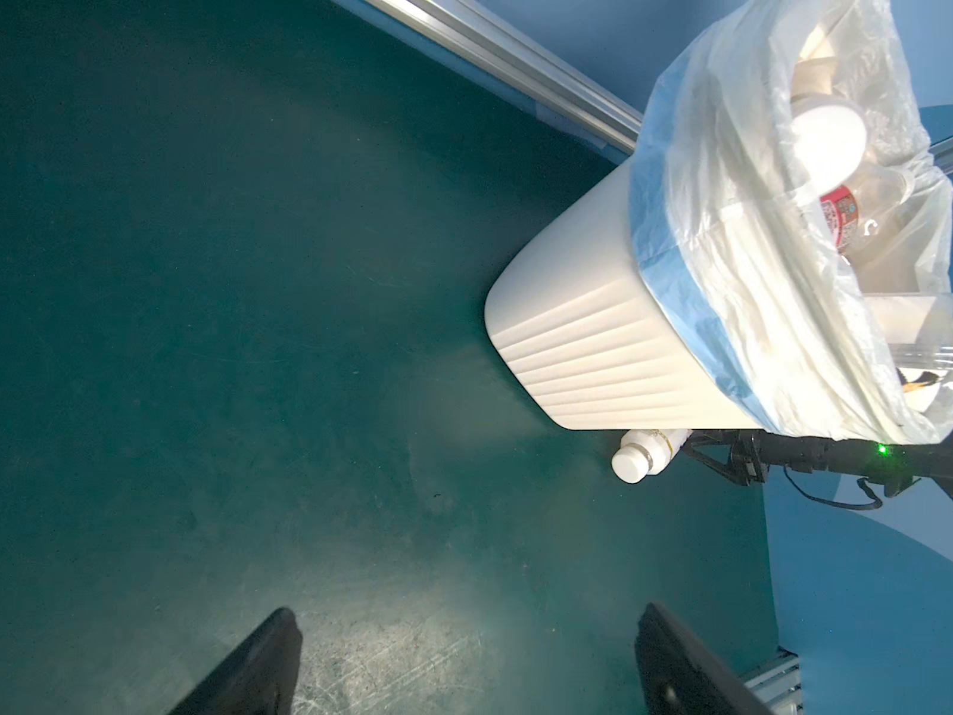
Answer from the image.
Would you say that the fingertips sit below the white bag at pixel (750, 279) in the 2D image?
yes
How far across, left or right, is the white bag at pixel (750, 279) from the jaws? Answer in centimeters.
15.1 to the right
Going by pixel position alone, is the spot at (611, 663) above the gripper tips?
no
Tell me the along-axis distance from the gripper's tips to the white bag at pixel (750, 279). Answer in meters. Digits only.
0.151
